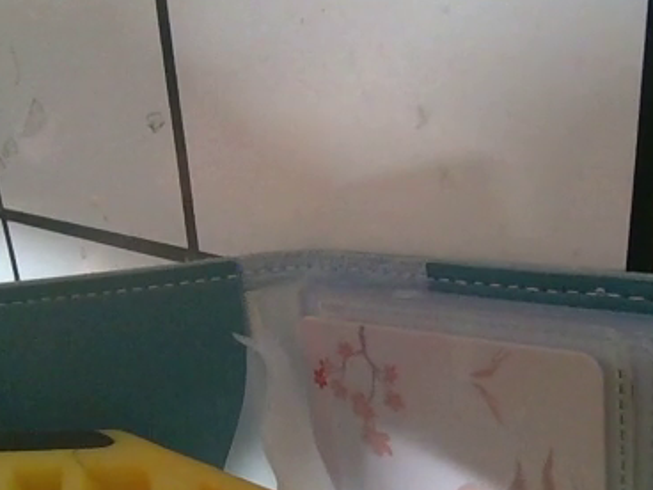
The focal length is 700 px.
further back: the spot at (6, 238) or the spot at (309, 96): the spot at (6, 238)
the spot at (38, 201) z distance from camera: 21.0cm
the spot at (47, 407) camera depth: 13.3cm
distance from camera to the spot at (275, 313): 13.7cm
